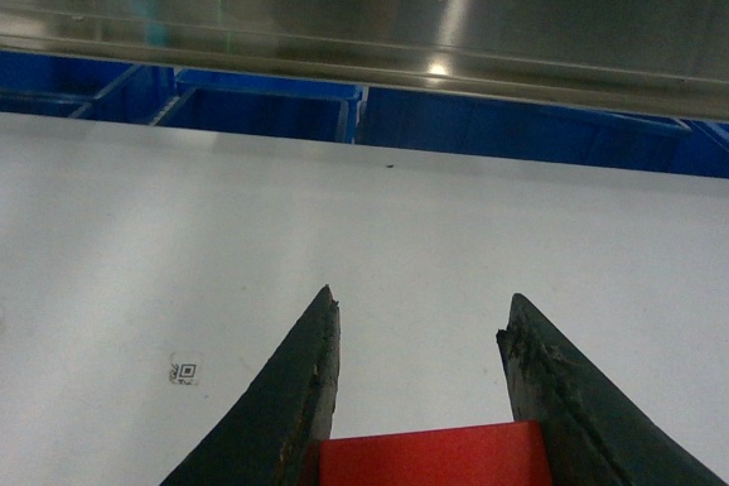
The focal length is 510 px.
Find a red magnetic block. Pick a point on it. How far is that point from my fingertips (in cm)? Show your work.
Where the fingertips would meet: pixel (422, 311), depth ≈ 10.1 cm
Red magnetic block: pixel (433, 455), depth ≈ 6.7 cm
Ahead = object depth - fingertip depth = 6.7 - 10.1 = -3.4 cm
Right of the fingertips ≈ -0.2 cm
Down from the fingertips ≈ 1.1 cm
Distance = sqrt(ahead^2 + right^2 + down^2) = sqrt((-3.4)^2 + (-0.2)^2 + 1.1^2) = 3.6 cm
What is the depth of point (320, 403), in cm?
7.8
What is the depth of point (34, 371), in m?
0.28
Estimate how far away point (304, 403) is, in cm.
6.9
